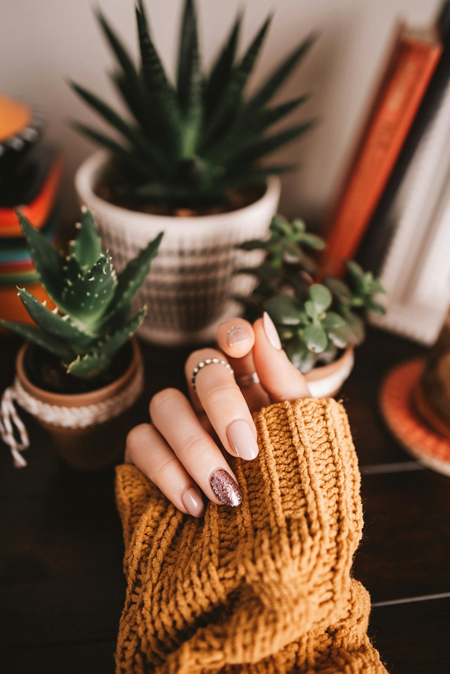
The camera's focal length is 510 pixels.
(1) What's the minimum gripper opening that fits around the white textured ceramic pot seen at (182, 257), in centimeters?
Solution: 14.1 centimeters, roughly.
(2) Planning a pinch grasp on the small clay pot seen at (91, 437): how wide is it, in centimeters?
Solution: Just about 8.7 centimeters.
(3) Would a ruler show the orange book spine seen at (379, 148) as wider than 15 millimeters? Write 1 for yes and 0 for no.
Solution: 1
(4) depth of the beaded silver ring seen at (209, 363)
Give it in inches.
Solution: Around 10.8 inches.
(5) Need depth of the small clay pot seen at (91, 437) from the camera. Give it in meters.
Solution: It's about 0.293 meters away.
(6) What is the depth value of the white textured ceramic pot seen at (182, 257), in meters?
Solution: Roughly 0.335 meters from the viewpoint.
